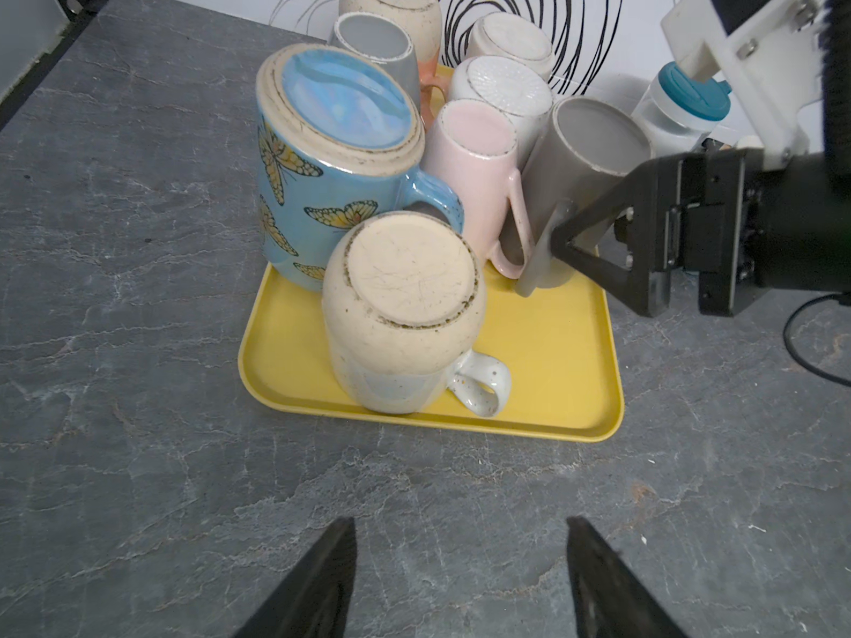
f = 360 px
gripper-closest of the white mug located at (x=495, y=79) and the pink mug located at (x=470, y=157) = the pink mug
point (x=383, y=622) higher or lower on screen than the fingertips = lower
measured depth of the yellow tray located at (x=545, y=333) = 12 inches
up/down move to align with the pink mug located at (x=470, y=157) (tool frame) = 3 inches up
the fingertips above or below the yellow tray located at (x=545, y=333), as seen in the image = below
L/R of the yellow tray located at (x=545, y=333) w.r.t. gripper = right
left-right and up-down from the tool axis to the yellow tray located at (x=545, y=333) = 3 inches to the right and 2 inches down
